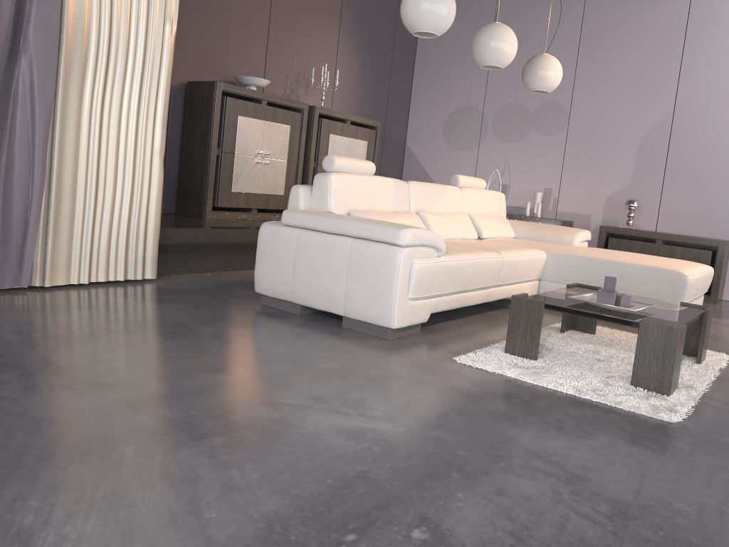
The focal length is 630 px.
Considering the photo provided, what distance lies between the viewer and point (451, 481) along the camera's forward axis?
1.57m

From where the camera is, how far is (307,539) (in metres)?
1.25

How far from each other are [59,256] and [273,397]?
1.85 m

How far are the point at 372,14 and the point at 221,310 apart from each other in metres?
4.78

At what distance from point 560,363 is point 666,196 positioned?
13.1ft

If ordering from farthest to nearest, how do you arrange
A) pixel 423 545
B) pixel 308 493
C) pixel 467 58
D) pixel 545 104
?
1. pixel 467 58
2. pixel 545 104
3. pixel 308 493
4. pixel 423 545

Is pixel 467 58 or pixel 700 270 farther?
pixel 467 58

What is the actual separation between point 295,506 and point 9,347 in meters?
1.42

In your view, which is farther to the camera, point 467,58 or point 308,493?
point 467,58

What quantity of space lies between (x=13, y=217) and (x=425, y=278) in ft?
6.41

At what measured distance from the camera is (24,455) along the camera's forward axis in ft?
4.82

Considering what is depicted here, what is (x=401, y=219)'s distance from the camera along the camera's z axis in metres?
3.76

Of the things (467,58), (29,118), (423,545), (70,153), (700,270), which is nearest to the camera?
(423,545)

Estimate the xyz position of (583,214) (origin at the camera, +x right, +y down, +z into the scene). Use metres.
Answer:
(2.27, -0.29, 6.55)

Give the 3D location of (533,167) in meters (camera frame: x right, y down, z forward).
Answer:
(1.84, -0.81, 6.86)

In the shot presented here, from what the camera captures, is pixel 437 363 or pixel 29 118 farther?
pixel 29 118

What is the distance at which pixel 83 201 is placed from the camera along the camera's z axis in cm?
333

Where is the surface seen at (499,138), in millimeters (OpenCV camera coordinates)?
(1516, -1166, 7086)

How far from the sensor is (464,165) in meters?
7.35

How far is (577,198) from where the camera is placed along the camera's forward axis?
6.58 m

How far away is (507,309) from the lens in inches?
162

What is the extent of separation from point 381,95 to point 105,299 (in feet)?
15.8

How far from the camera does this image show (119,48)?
11.1 feet
